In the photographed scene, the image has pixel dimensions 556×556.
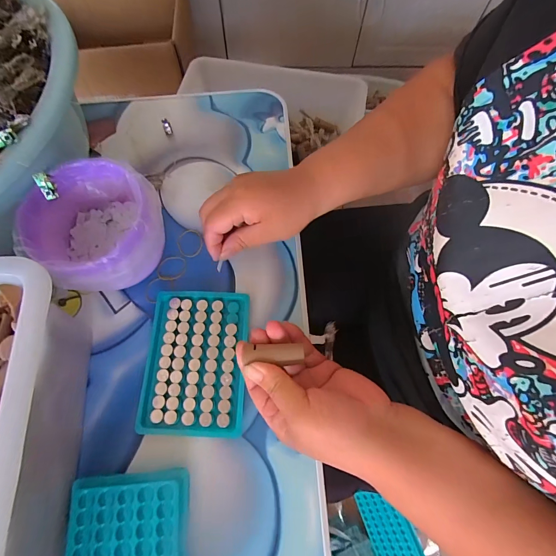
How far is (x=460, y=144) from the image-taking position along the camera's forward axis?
208mm

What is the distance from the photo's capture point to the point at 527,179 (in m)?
0.19

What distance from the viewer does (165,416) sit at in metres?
0.28

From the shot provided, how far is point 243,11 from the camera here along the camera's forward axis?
0.90m

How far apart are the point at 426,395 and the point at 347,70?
1.06m

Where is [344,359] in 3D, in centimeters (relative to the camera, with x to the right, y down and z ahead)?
(7.8, 9.6, 38.1)

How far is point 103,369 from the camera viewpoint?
0.31 m

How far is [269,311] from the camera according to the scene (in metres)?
0.33

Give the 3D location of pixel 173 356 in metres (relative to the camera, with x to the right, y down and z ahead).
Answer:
(-0.100, 0.074, 0.305)

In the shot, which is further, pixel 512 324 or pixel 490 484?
pixel 490 484

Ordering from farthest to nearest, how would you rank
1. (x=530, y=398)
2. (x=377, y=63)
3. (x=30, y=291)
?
(x=377, y=63) → (x=30, y=291) → (x=530, y=398)

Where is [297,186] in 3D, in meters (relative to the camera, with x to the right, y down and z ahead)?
(0.017, -0.083, 0.291)

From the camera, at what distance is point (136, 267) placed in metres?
0.28

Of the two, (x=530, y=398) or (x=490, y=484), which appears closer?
(x=530, y=398)

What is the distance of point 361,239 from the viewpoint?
42.8 cm

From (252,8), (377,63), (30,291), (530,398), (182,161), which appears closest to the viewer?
(530,398)

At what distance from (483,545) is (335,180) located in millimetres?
282

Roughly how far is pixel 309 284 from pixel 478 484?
0.26m

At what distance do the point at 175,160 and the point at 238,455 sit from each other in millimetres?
343

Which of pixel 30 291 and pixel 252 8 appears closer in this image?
pixel 30 291

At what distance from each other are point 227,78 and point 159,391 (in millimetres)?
666

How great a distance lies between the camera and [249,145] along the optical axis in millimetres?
409

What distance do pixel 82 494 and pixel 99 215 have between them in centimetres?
25.4
